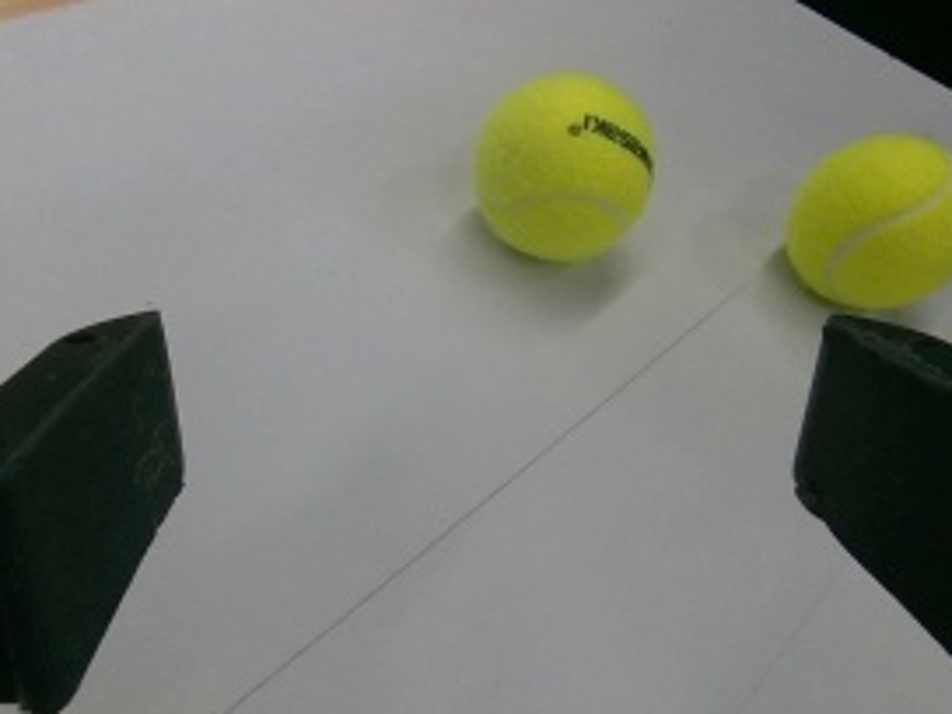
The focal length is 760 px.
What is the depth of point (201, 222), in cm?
27.8
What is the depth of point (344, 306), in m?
0.266
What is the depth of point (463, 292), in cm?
28.1
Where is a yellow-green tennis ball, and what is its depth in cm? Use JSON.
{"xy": [887, 204], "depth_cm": 27.2}
